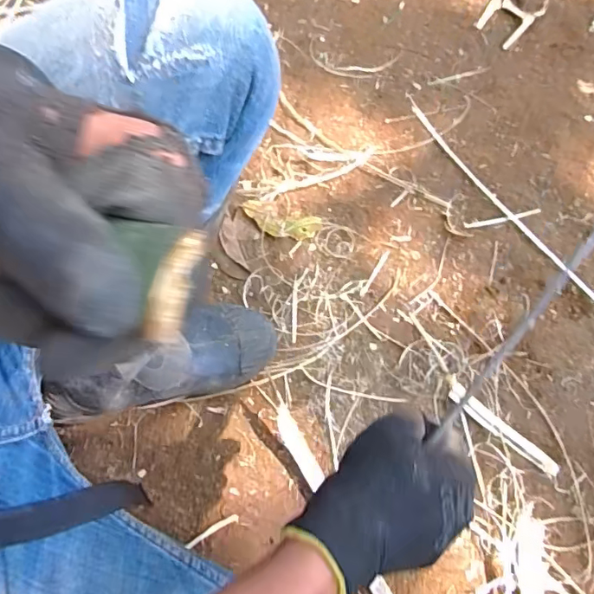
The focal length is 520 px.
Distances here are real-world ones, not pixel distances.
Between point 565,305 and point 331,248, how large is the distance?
0.302 meters

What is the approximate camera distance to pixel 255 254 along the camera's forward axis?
665 mm

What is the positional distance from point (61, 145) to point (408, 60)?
72.7 cm

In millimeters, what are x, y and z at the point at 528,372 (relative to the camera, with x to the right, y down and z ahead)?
(278, 90, 639)

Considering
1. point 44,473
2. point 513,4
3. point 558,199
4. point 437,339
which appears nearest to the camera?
point 44,473

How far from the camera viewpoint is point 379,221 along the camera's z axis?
2.295 ft

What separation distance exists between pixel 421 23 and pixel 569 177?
321 mm

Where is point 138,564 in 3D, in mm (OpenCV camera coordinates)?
(-116, 196, 385)

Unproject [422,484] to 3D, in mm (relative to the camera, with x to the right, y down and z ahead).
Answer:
(76, 115, 326)

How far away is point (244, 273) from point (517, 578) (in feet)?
1.481

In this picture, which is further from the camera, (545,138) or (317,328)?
(545,138)

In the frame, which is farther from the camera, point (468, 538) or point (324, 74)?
point (324, 74)

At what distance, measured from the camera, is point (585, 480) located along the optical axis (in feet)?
1.999

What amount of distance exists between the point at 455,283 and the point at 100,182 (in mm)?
579

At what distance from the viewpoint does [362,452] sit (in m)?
0.344

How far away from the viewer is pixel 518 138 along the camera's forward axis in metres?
0.746

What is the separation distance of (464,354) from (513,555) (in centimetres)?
21.8

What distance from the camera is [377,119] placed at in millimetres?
735

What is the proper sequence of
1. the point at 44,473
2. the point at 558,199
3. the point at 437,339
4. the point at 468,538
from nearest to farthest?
1. the point at 44,473
2. the point at 468,538
3. the point at 437,339
4. the point at 558,199

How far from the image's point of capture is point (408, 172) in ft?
2.352

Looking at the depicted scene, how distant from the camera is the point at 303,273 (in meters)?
0.653

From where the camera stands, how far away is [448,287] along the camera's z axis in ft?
2.195

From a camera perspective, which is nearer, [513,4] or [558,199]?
[558,199]
